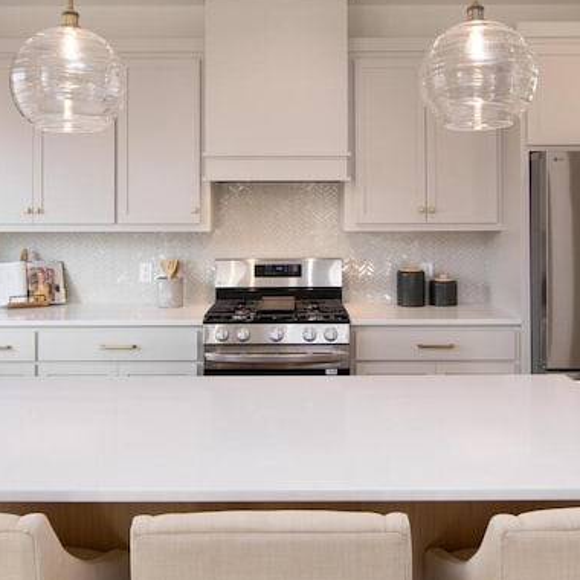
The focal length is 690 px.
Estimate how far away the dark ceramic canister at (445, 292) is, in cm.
368.9
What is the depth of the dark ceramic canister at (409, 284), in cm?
369.7
